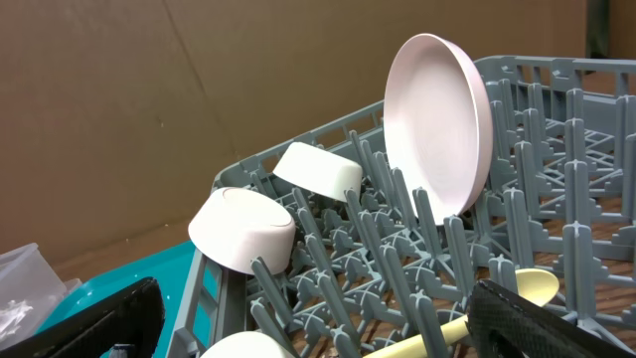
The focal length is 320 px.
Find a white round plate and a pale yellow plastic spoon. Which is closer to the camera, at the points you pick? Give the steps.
White round plate: pixel (438, 118), depth ≈ 34.0 cm
Pale yellow plastic spoon: pixel (538, 282), depth ≈ 23.2 cm
Comparison: 23.2 < 34.0
Closer: pale yellow plastic spoon
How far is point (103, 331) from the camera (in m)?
0.070
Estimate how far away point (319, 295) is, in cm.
33.8
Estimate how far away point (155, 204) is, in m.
0.660
